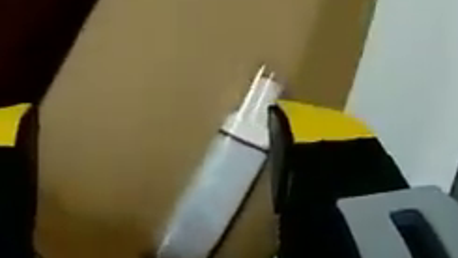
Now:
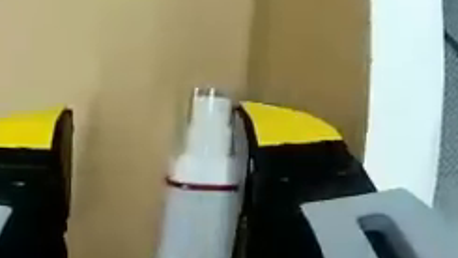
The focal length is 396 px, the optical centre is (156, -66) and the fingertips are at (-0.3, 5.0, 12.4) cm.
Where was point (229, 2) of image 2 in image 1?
[295, 19]
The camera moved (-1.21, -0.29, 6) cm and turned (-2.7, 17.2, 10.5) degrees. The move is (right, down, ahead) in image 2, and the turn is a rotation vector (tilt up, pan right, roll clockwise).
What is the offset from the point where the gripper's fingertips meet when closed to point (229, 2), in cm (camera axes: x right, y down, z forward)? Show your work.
Match in image 1: (295, 19)
Lens distortion: too large to triangulate
Depth by eye ~ 18.1 cm
Right of the camera = (x - centre x) * depth / focal length = (229 - 156) * 18.1 / 396 = 3.3 cm
Down from the camera = (y - centre y) * depth / focal length = (2 - (-66)) * 18.1 / 396 = 3.1 cm
Offset = (right, down, depth) - fingertips = (3.3, 3.1, 18.1) - (-0.3, 5.0, 12.4) = (3.6, -1.9, 5.7) cm
Between the fingers? no
